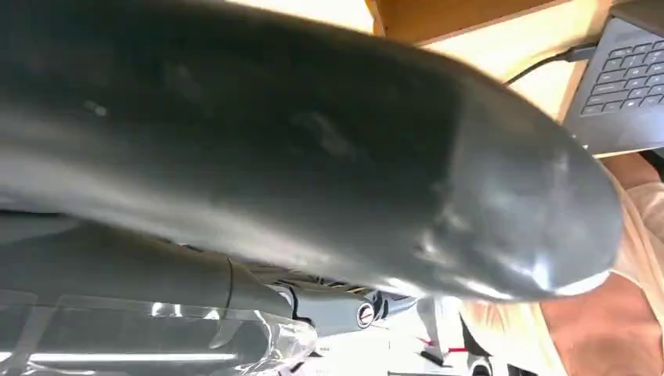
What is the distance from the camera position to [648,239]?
579mm

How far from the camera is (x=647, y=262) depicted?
0.564 m

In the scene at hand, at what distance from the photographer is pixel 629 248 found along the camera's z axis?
58.3 cm

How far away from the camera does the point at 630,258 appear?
1.888 feet

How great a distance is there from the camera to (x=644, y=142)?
1.551 ft

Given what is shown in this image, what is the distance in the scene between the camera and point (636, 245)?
1.907 ft

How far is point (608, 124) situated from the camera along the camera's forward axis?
0.444 meters
